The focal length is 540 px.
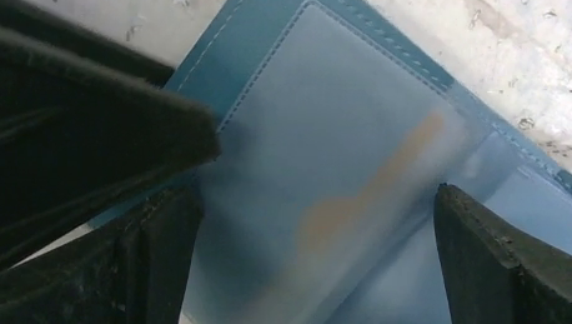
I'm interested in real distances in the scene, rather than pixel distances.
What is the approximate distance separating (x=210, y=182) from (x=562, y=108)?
0.328 ft

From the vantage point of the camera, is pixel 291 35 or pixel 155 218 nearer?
pixel 155 218

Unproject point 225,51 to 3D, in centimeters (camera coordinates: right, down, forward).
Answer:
(-1.6, -3.0, 14.7)

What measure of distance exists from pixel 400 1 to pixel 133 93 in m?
0.077

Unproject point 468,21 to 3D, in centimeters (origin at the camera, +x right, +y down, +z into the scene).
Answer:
(5.1, -3.9, 14.4)

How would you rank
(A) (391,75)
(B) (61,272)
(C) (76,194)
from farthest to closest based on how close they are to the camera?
(A) (391,75) > (C) (76,194) > (B) (61,272)

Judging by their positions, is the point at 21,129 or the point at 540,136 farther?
the point at 540,136

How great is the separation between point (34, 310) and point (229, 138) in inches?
3.26

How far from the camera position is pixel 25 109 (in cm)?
10.7

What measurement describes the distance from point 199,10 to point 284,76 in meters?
0.036

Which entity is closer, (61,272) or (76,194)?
(61,272)

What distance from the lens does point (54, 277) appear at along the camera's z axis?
3.47 inches

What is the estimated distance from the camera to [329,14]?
140mm

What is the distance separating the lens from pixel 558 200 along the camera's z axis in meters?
0.145

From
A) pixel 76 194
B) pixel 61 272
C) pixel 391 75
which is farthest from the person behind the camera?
pixel 391 75

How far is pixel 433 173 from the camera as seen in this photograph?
145 millimetres

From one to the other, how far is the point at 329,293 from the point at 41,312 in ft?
0.309

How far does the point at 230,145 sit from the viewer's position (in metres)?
0.152

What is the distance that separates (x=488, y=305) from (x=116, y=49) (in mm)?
112

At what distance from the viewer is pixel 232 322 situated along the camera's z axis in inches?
6.50

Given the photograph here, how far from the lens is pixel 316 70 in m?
0.143

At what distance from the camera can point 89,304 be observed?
0.090m

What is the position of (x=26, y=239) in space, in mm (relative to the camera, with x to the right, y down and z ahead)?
(-52, 15, 114)
